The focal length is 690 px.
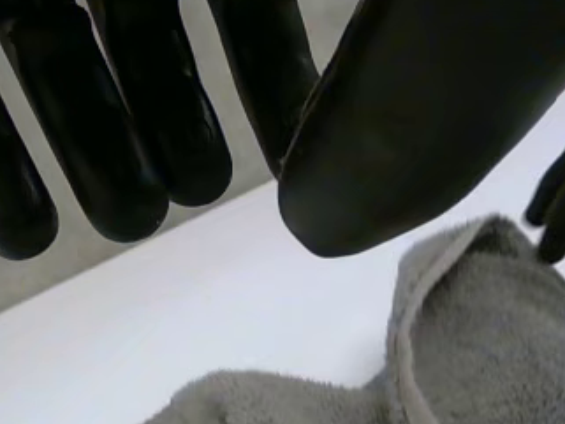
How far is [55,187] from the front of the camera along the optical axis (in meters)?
0.703

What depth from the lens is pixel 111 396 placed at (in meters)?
0.484

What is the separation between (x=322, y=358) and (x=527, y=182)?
27.3 centimetres

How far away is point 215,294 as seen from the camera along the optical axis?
591 millimetres

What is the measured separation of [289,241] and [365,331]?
0.194 metres

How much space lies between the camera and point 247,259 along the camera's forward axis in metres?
0.639

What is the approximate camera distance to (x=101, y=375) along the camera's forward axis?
51.5 cm

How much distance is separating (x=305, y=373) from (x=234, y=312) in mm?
117

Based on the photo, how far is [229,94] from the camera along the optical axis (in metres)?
0.794

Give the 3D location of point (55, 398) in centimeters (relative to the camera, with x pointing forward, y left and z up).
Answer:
(50.2, 17.1, -14.1)

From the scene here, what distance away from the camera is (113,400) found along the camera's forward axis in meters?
0.479

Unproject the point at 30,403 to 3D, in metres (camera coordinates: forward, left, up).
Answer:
(0.504, 0.191, -0.146)

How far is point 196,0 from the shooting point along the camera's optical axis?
75.4 centimetres

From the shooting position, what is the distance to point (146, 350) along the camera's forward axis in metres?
0.531

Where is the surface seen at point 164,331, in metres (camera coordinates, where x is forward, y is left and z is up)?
(0.555, 0.096, -0.098)

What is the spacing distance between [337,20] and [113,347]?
1.647 feet
